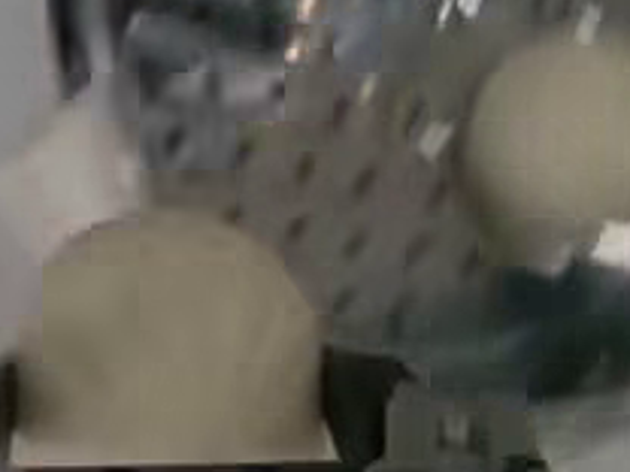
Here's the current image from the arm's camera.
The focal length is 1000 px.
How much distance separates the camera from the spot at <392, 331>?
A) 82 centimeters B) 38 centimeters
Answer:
B
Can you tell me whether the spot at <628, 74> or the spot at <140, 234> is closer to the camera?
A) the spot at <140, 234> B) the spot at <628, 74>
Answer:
A
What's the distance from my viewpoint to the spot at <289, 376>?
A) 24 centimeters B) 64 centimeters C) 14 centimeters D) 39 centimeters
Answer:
A
